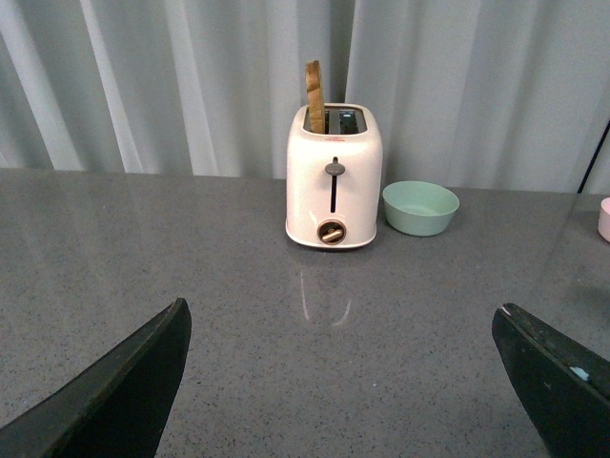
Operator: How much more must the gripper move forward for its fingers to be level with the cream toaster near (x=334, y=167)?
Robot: About 35.5 cm, forward only.
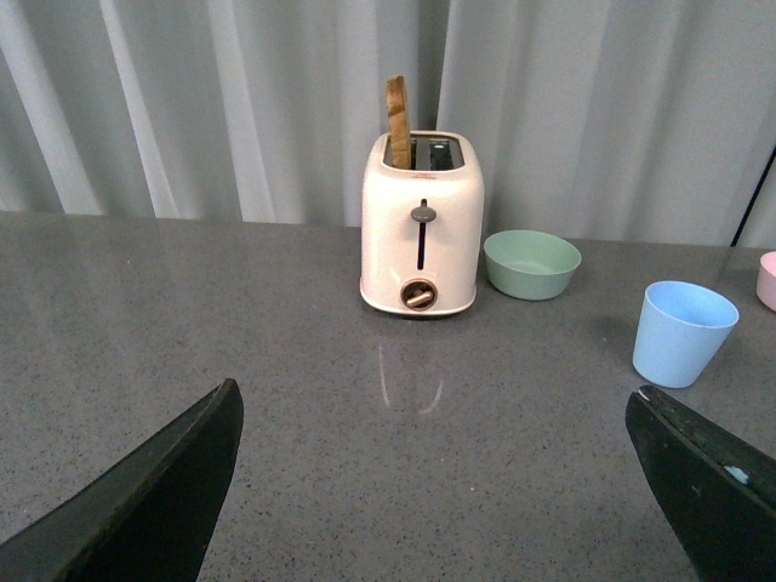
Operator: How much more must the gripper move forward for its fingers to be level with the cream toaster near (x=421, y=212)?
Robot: About 36.2 cm, forward only.
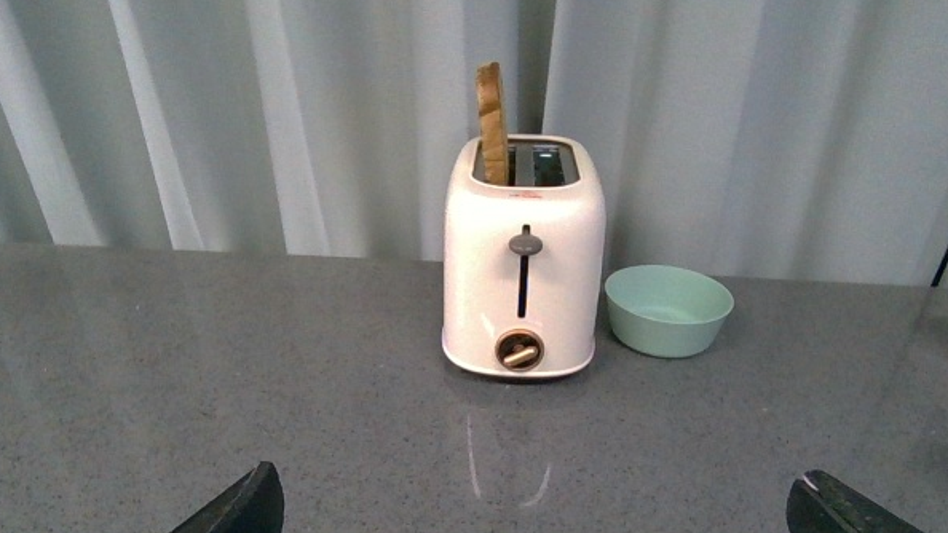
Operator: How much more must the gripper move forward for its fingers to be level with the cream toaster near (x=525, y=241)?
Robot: About 35.4 cm, forward only.
